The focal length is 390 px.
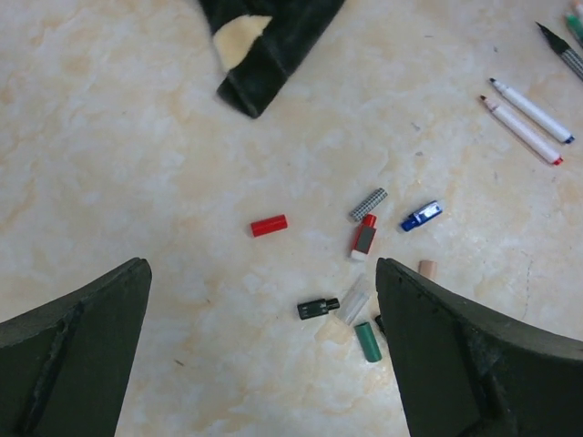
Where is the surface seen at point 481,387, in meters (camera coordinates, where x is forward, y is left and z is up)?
(0.082, -0.038, -0.034)

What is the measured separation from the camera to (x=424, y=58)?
1.223ft

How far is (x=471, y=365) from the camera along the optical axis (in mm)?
85

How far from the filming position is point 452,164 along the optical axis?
35.7 centimetres

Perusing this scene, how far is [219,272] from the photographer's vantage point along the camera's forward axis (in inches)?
13.12

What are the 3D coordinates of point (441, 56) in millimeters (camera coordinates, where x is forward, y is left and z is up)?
(374, -138, 150)

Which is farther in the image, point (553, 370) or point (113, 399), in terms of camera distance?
point (113, 399)

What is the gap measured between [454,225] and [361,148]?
103mm

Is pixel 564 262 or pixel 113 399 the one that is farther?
pixel 564 262

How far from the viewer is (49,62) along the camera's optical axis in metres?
0.359

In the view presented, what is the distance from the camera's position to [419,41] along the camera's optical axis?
37.6cm

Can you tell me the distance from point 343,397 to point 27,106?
38.5 cm

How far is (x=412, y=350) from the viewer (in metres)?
0.116

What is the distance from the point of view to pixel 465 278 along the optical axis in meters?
0.341

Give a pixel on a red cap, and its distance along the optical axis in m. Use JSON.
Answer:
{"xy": [268, 225], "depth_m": 0.334}

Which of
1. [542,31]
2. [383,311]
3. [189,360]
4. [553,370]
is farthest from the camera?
[542,31]

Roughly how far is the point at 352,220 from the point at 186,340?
0.570ft

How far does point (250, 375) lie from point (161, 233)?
14.1 centimetres
